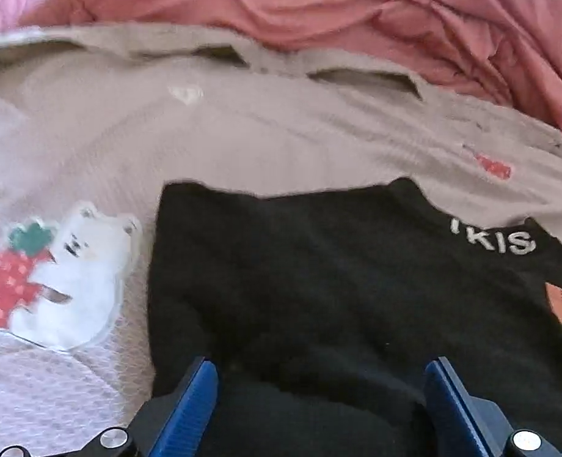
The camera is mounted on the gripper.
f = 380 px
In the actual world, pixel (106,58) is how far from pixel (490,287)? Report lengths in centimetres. 40.7 cm
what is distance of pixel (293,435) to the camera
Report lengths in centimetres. 9.8 cm
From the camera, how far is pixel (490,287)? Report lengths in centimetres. 17.9 cm
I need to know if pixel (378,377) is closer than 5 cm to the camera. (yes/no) no
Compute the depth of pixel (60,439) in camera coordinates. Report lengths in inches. 4.0 in
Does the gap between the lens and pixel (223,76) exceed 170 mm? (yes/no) yes
